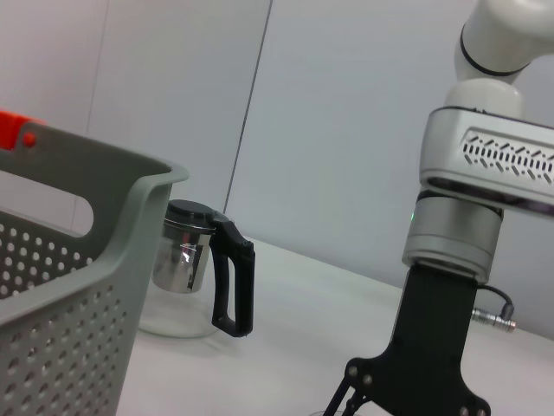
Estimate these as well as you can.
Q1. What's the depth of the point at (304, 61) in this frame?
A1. 87.9 centimetres

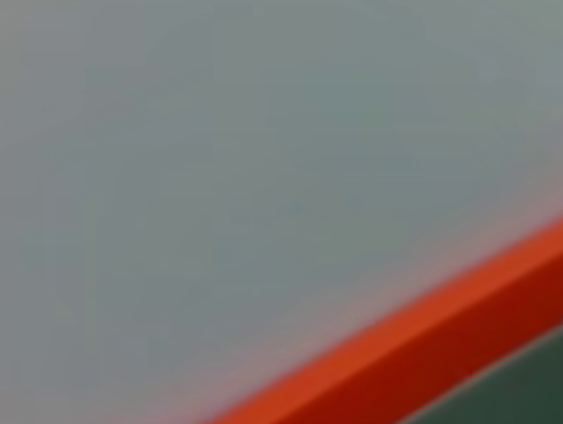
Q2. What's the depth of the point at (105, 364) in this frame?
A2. 22.2 centimetres

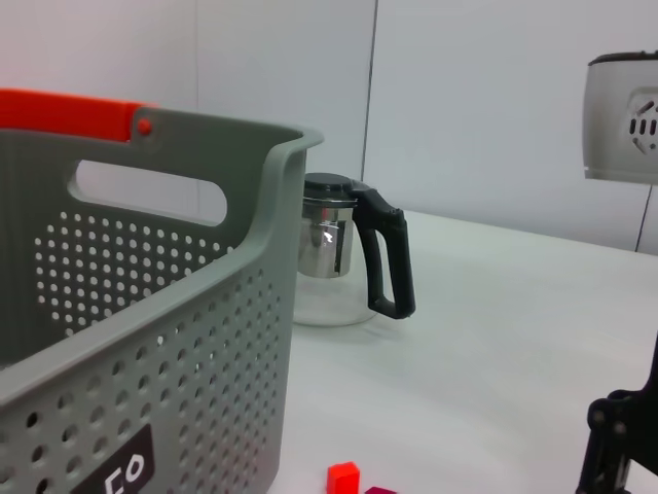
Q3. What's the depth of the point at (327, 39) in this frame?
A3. 80.4 centimetres

